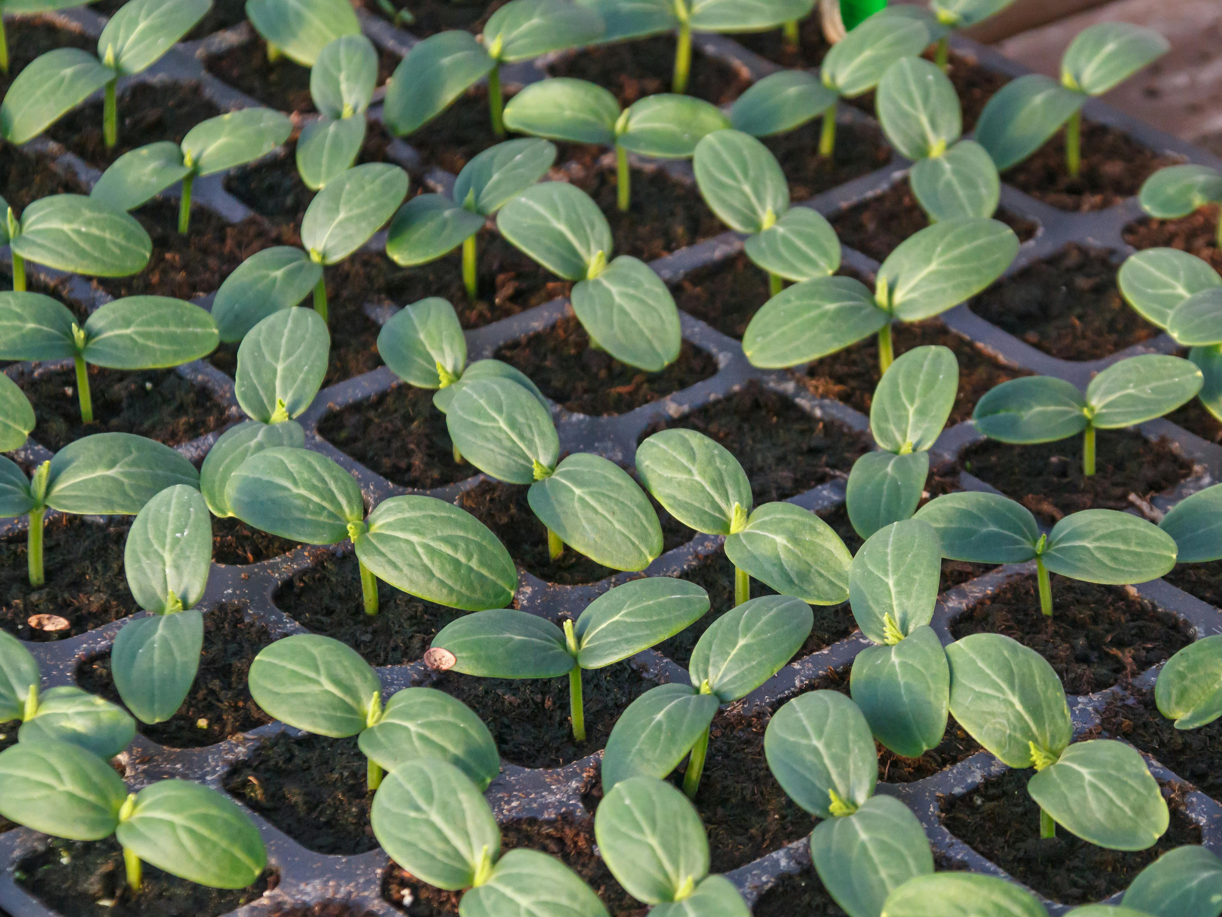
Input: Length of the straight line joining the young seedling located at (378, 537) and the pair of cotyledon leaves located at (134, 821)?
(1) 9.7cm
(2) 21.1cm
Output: 1
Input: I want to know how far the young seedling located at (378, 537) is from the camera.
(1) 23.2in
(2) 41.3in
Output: 1
